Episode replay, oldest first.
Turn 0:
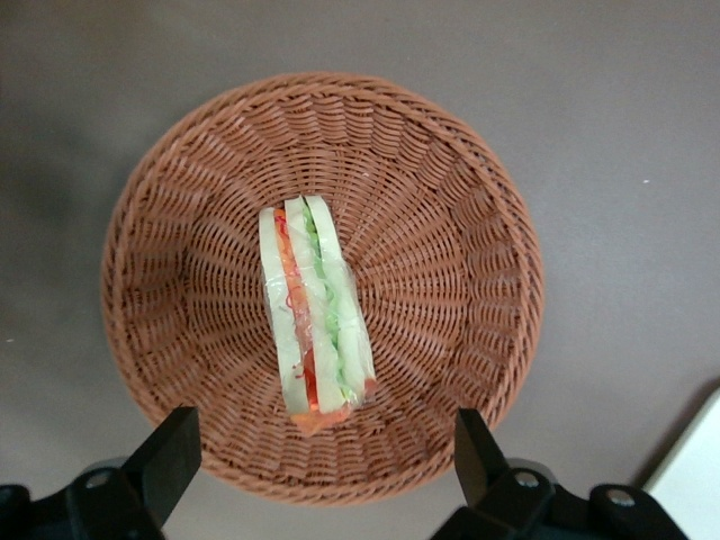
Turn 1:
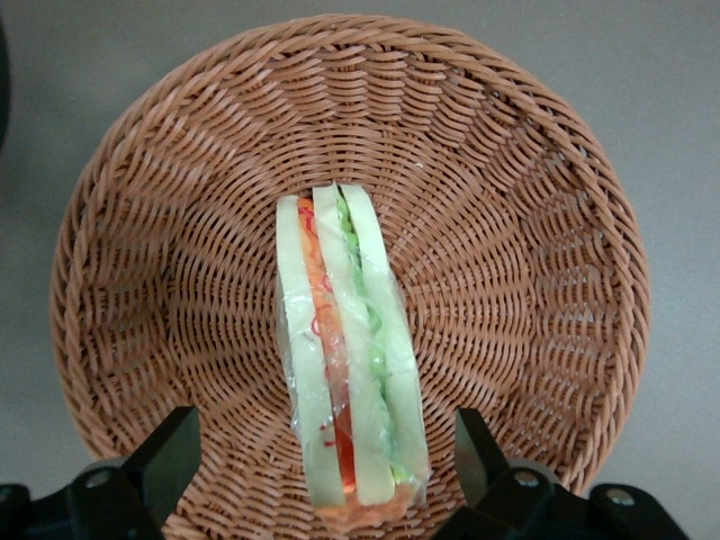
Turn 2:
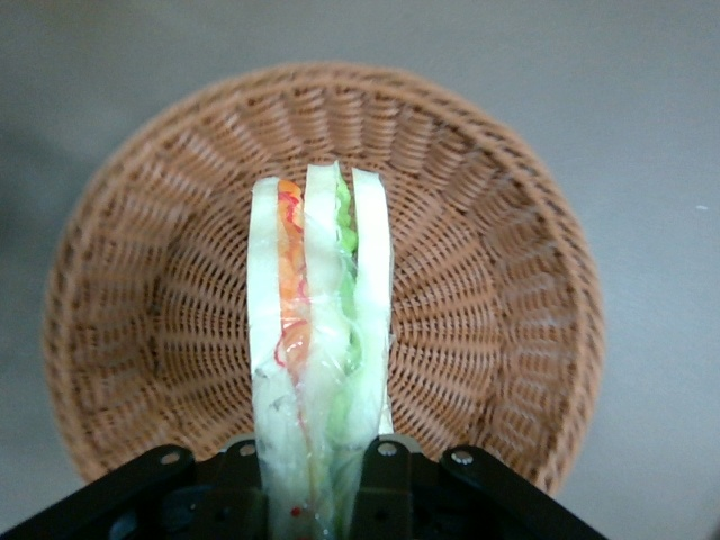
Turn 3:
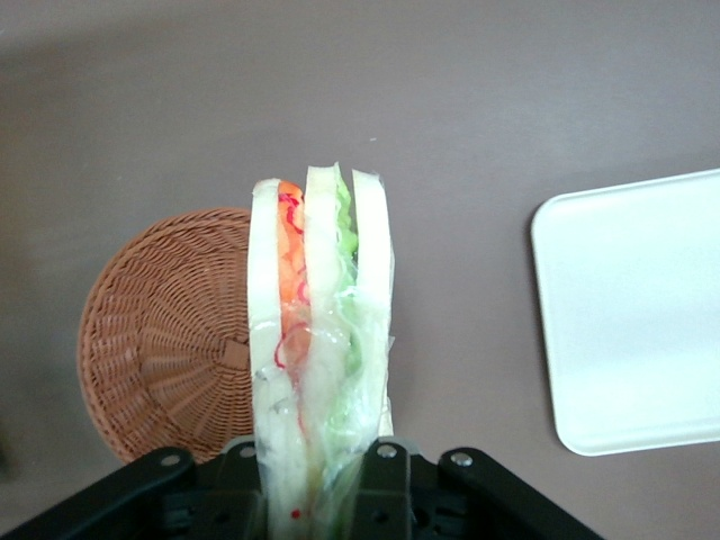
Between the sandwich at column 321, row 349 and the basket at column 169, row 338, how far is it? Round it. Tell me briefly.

Just about 37 centimeters.

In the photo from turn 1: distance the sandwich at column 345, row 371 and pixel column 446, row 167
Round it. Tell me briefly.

Roughly 14 centimeters in a straight line.

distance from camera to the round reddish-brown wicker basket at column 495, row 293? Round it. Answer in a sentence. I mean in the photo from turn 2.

I'd estimate 27 centimeters.

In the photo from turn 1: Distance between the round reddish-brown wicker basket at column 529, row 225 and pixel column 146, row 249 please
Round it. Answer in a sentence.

I get 21 centimeters.

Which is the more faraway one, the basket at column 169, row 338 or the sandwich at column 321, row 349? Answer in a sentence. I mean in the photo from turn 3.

I think the basket.

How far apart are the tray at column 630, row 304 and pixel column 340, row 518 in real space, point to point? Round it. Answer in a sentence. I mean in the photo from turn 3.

The distance is about 42 centimeters.

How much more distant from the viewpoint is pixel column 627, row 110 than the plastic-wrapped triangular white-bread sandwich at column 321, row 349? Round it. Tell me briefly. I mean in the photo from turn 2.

Around 15 centimeters, I think.

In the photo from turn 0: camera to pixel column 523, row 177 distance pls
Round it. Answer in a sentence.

It's about 33 centimeters away.

